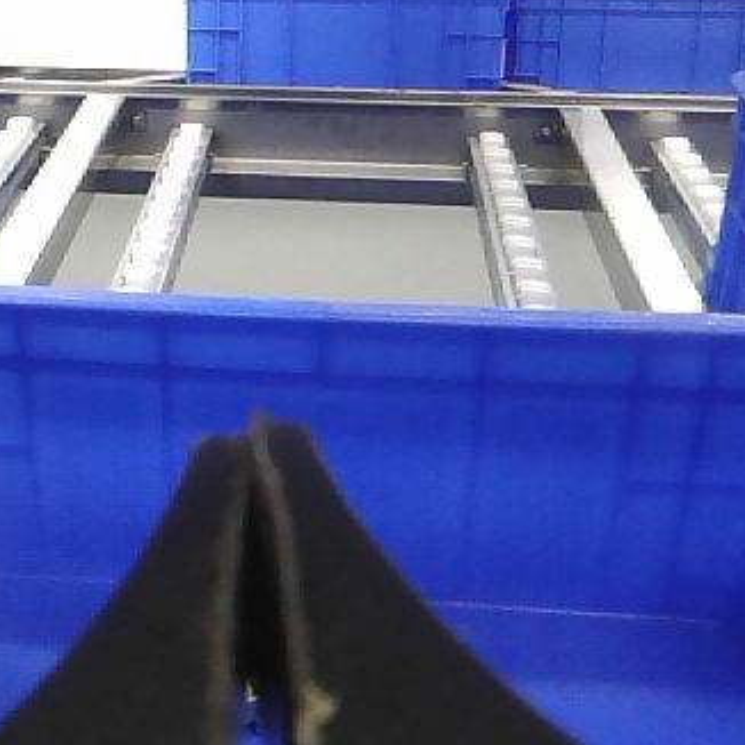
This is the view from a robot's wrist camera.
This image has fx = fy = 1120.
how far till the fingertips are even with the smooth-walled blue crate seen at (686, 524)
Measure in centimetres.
Around 31.2 cm

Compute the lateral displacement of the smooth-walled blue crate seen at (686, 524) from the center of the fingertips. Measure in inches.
Right: 7.7 in

